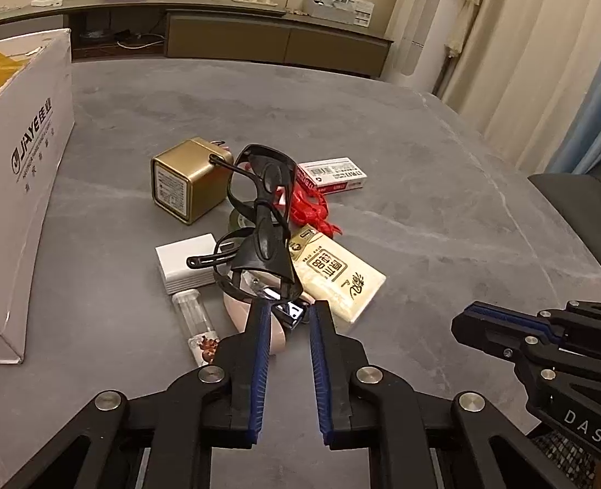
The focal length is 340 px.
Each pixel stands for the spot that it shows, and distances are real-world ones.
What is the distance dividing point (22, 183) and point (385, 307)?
0.279 metres

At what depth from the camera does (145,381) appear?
161 millimetres

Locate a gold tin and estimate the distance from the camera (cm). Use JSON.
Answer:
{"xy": [185, 185], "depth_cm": 23.3}

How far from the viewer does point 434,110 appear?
0.622 metres

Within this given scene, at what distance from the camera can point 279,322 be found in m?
0.199

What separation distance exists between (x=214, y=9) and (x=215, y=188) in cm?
130.8

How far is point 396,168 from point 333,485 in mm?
345

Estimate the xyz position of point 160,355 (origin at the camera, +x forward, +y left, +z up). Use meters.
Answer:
(0.175, 0.079, -0.064)

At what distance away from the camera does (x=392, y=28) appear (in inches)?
59.09

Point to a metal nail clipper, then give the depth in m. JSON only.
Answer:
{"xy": [292, 312], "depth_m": 0.201}

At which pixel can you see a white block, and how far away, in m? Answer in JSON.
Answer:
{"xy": [174, 258], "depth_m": 0.207}

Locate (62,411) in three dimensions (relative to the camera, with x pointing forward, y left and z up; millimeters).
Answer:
(135, 127, -94)

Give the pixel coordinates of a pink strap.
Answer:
(243, 317)

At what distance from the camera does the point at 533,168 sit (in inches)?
52.67

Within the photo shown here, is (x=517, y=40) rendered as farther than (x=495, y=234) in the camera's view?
Yes

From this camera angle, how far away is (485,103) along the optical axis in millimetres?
1522

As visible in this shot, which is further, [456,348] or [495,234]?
[495,234]

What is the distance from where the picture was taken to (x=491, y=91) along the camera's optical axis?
1471 millimetres

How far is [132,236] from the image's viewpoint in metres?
0.225

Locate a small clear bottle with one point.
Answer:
(196, 322)

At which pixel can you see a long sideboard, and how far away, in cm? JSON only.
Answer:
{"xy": [278, 39], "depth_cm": 129.9}

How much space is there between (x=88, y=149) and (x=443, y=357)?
362mm

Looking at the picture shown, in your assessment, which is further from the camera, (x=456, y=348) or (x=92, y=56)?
(x=92, y=56)
